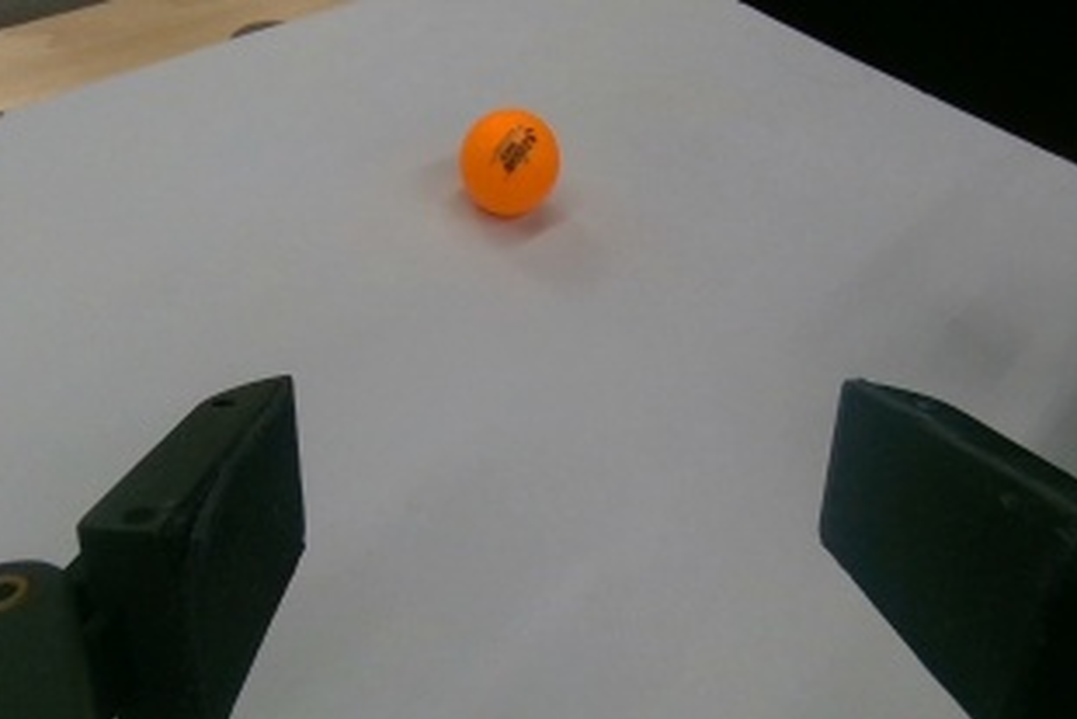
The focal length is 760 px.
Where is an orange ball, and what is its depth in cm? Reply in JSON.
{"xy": [508, 147], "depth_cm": 28.4}
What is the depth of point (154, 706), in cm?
7.0
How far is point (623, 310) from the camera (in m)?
0.29
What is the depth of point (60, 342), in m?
0.24
